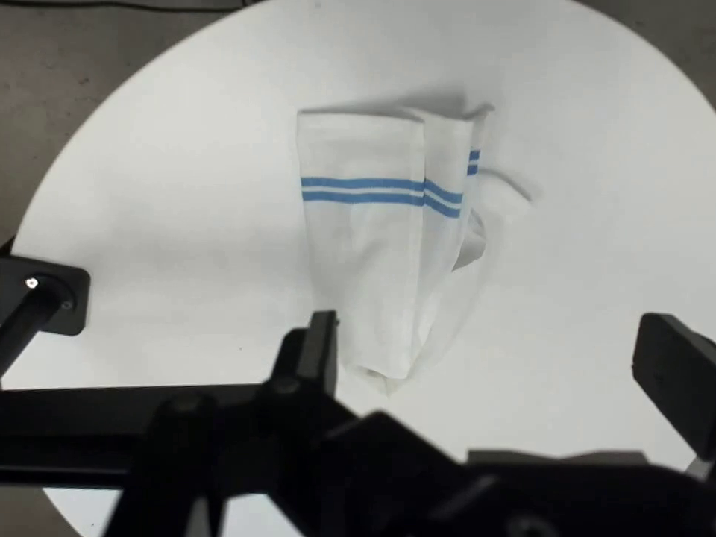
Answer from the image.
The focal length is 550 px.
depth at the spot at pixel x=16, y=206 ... 49.3 in
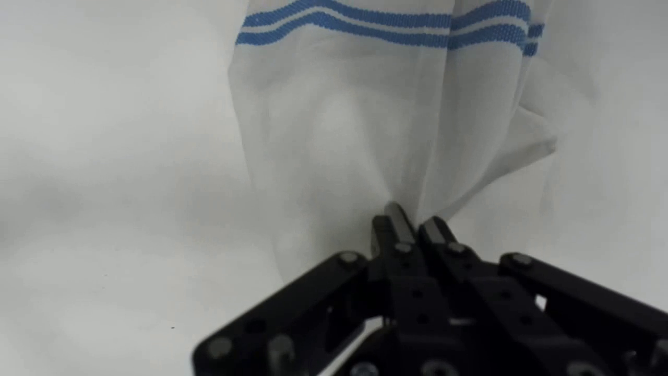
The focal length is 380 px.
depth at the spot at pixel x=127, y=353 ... 14.1 in
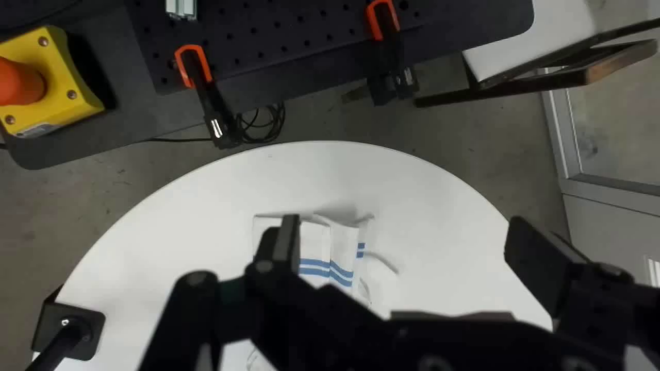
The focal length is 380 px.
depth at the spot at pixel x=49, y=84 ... 15.4 in
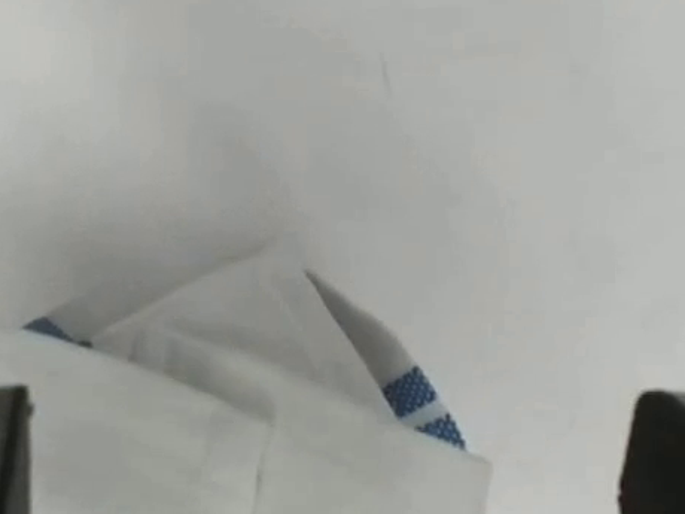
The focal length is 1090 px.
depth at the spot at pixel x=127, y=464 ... 9.1 in
